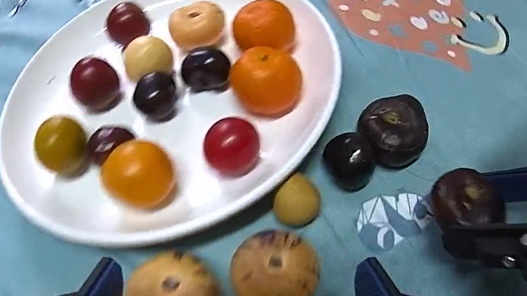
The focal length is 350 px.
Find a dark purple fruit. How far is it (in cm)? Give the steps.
Position in the image: (347, 153)
Opposite edges: (336, 137), (365, 185)
Span in the image = sqrt((365 - 336)**2 + (185 - 137)**2) = 56 px
Real span ~ 3.1 cm
Depth = focal length * real span / span in the image = 350 * 3.1 / 56 = 19.4 cm
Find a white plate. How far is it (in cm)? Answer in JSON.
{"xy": [76, 210], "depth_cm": 20.2}
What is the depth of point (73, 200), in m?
0.209
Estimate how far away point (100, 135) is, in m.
0.205
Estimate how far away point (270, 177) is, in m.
0.170
